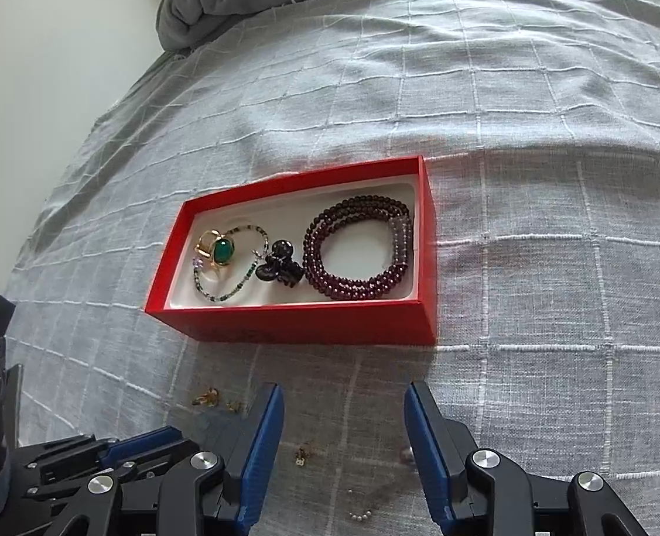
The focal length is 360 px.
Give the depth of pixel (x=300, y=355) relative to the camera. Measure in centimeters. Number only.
22.0
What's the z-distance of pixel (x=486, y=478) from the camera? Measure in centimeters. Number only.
6.5
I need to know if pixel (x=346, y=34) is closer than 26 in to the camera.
yes
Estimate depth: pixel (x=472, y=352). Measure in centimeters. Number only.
18.2
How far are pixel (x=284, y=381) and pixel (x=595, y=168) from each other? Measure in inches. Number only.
10.2
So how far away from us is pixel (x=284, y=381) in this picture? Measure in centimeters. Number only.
21.5
